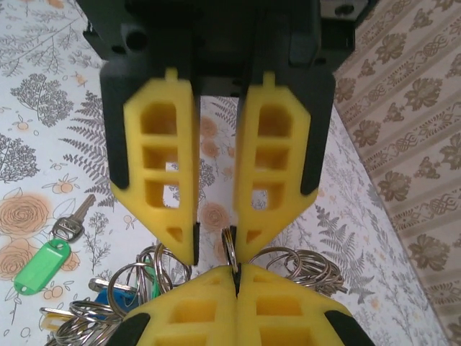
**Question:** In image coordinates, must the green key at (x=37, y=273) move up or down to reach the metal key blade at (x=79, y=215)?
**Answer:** up

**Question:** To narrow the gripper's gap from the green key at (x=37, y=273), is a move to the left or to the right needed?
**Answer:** left

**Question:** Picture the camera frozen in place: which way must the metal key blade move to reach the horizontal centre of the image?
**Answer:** right

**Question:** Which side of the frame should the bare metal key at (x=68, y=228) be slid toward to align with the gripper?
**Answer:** right

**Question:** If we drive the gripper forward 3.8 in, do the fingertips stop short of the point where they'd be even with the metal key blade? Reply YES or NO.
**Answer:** YES

